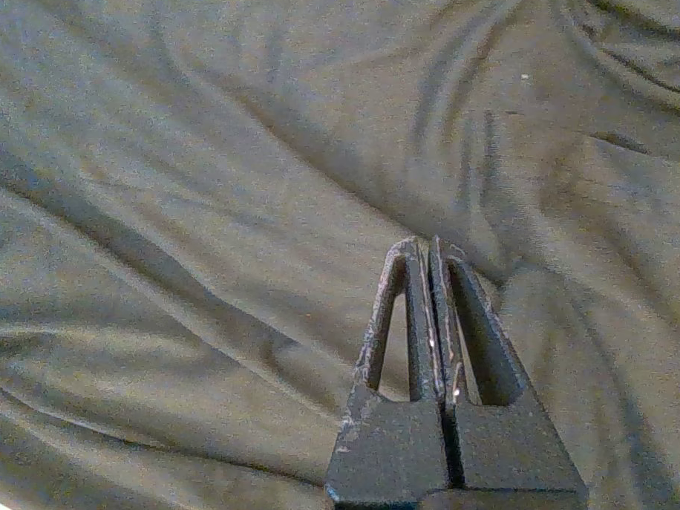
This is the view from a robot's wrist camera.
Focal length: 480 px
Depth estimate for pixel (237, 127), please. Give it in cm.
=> about 22.4 centimeters
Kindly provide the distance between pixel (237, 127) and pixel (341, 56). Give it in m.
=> about 0.057 meters
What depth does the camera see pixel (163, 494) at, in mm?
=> about 245 millimeters
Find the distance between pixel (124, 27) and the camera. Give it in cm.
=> about 23.6 centimeters
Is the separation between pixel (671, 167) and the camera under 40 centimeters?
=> yes
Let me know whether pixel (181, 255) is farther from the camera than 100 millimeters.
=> yes
